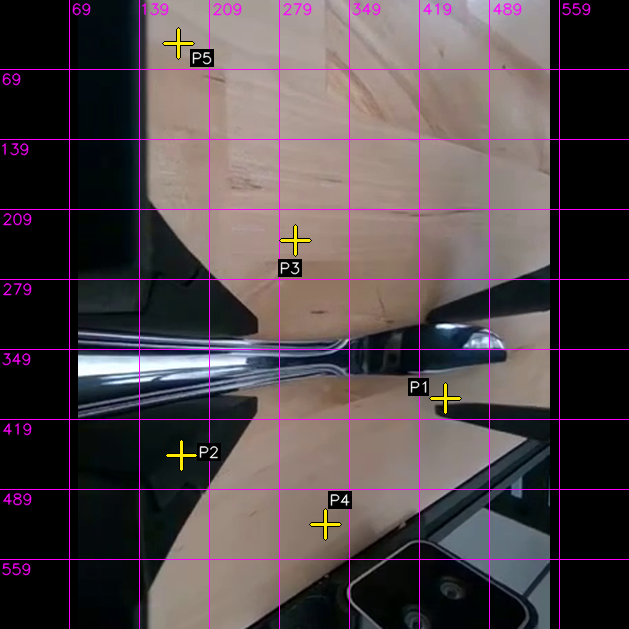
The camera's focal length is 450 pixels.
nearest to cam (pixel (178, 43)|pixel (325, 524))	pixel (178, 43)
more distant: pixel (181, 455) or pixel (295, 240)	pixel (295, 240)
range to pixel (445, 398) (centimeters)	15.7
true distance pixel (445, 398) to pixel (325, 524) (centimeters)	6.4
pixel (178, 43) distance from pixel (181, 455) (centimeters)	7.8
